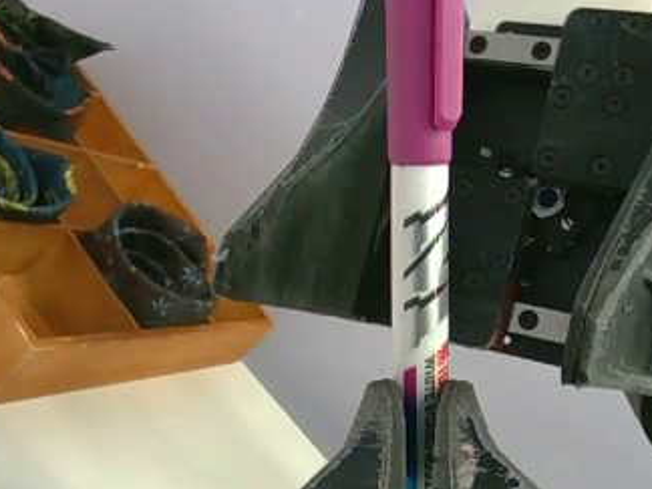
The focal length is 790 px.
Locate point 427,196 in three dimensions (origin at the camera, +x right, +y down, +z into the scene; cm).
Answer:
(1.7, -0.8, 12.9)

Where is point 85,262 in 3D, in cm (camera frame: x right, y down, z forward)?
(-14.5, 1.2, 50.5)

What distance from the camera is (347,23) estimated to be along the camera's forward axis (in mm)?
693

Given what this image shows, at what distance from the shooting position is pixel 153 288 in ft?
1.621

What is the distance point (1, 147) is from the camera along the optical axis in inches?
20.39

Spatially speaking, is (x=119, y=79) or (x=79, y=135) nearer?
(x=79, y=135)

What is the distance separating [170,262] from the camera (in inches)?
21.93

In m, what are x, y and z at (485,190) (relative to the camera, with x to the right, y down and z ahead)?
(0.046, -0.015, 0.221)

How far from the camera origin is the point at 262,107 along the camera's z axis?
71.8 cm

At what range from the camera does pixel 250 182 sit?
0.724 meters

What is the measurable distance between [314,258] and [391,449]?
0.301 feet

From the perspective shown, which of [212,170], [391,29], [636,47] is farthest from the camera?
[212,170]

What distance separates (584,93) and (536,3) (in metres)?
0.043

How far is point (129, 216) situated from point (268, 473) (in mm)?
206

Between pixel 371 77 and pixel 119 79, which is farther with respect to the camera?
pixel 119 79

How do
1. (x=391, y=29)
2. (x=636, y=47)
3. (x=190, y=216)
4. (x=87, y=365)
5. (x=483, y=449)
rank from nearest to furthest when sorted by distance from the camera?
(x=483, y=449), (x=391, y=29), (x=636, y=47), (x=87, y=365), (x=190, y=216)

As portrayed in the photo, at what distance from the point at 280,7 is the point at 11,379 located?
16.50 inches

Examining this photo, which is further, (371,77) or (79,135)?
(79,135)

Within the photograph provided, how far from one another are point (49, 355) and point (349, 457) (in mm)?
354

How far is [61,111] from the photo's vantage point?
569 mm

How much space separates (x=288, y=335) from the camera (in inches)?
28.21

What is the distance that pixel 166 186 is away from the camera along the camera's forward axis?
68.1 centimetres

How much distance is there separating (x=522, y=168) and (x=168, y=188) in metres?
0.491
